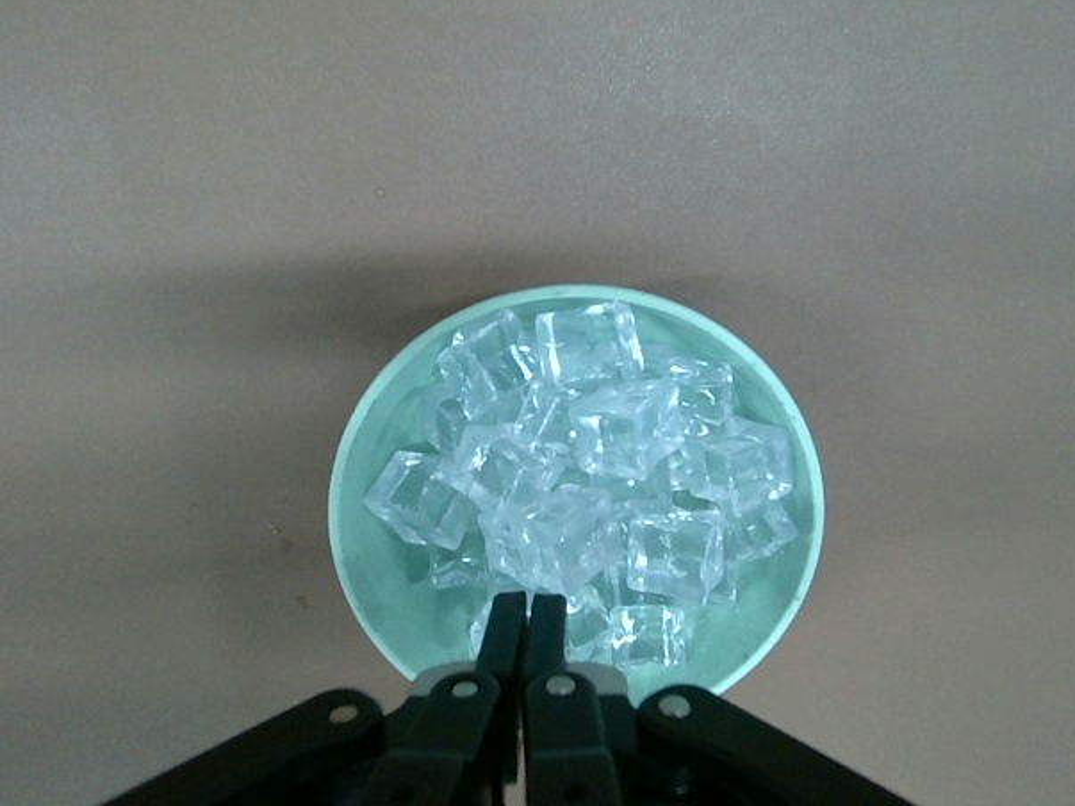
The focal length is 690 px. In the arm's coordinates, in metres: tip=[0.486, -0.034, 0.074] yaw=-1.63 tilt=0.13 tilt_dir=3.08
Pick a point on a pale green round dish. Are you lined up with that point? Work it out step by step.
Pale green round dish: pixel (418, 623)
Spot straight below the gripper: (534, 574)
Error right in the picture ~ -0.035 m
Error up in the picture ~ -0.021 m
Picture right, in the arm's axes = (cos(yaw), sin(yaw)) = (cos(-1.63), sin(-1.63)) = (-0.059, -0.998)
Picture up, in the arm's axes = (-sin(yaw), cos(yaw)) = (0.998, -0.059)
Move = error right * picture right + error up * picture up = -0.035 * (-0.059, -0.998) + (-0.021) * (0.998, -0.059) = (-0.019, 0.036) m
Goal = tip + move = (0.486, -0.034) + (-0.019, 0.036) = (0.467, 0.002) m
Length of the move = sqrt((-0.019)**2 + 0.036**2) = 0.041 m
Lined up (within 0.02 m)? 0.041 >= 0.02, so no
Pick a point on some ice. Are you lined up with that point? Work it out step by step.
Ice: pixel (589, 346)
Spot straight below the gripper: (534, 574)
Error right in the picture ~ 0.015 m
Error up in the picture ~ 0.062 m
Picture right, in the arm's axes = (cos(yaw), sin(yaw)) = (cos(-1.63), sin(-1.63)) = (-0.059, -0.998)
Picture up, in the arm's axes = (-sin(yaw), cos(yaw)) = (0.998, -0.059)
Move = error right * picture right + error up * picture up = 0.015 * (-0.059, -0.998) + 0.062 * (0.998, -0.059) = (0.061, -0.019) m
Goal = tip + move = (0.486, -0.034) + (0.061, -0.019) = (0.547, -0.053) m
Length of the move = sqrt(0.061**2 + (-0.019)**2) = 0.064 m
Lined up (within 0.02 m)? 0.064 >= 0.02, so no
